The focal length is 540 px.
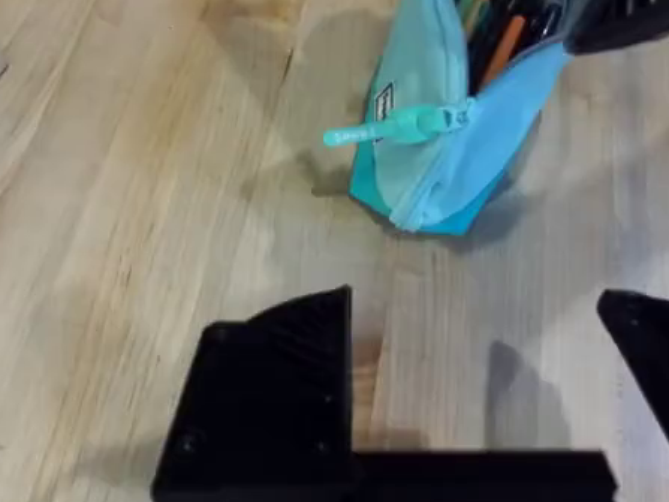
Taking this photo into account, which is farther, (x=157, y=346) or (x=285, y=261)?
(x=285, y=261)

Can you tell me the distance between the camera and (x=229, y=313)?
1.002 feet

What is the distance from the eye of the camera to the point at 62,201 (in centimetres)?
32.4

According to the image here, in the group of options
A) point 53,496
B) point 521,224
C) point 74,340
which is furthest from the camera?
point 521,224

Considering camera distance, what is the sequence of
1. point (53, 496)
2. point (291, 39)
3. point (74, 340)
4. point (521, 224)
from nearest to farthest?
point (53, 496) → point (74, 340) → point (521, 224) → point (291, 39)

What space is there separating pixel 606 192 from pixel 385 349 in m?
0.184

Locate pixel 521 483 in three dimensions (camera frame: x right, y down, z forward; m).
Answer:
(0.034, 0.042, 0.097)

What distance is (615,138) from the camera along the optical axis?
369 mm

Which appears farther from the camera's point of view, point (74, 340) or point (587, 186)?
point (587, 186)

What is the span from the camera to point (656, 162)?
363 mm

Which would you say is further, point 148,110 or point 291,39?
point 291,39

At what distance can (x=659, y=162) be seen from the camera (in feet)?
1.193

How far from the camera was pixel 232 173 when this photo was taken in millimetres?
338

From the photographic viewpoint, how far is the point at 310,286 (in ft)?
1.031

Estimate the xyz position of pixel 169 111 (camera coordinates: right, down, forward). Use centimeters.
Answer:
(-10.4, -8.8, 35.2)

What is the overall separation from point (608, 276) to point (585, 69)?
0.159 meters

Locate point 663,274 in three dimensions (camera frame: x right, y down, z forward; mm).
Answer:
(206, 15, 332)

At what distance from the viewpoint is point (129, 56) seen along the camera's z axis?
1.199 feet

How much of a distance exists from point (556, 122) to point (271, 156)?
0.195m

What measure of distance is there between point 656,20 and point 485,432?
0.692ft

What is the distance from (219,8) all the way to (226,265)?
0.192 m

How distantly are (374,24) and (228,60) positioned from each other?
0.353 ft

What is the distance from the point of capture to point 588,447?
291 mm
